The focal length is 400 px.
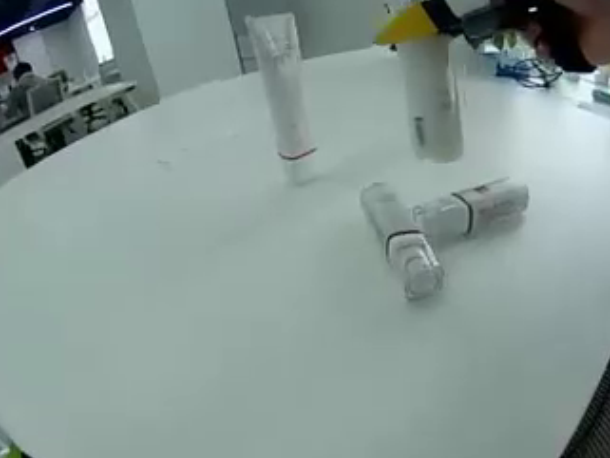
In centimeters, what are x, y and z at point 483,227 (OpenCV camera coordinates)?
(15.3, -0.9, 32.4)

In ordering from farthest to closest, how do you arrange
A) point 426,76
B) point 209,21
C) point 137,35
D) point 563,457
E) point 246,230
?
point 209,21
point 137,35
point 246,230
point 426,76
point 563,457

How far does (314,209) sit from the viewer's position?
1.247 feet

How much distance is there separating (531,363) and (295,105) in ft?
0.99

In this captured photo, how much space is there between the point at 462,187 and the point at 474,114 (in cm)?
29.9

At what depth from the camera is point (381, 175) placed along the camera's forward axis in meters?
0.43

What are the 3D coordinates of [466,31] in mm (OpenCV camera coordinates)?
(126, -165, 274)

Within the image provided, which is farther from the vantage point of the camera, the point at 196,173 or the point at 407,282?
the point at 196,173

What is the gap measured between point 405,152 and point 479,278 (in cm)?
24.5

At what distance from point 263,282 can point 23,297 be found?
267 mm

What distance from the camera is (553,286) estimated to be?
0.26 meters

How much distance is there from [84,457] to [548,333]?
0.30 m

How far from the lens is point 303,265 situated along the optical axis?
0.31 meters

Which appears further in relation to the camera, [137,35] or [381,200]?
[137,35]

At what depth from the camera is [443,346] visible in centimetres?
22.2

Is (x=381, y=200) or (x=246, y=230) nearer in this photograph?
(x=381, y=200)

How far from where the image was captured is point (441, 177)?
1.360 ft

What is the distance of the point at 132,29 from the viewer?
2378mm

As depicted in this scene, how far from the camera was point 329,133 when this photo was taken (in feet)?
1.87

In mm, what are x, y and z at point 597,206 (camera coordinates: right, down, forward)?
(314, -50, 353)

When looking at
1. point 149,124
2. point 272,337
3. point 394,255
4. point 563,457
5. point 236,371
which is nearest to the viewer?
point 563,457

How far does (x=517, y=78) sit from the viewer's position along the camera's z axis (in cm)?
90.7

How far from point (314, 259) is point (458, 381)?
0.489 ft
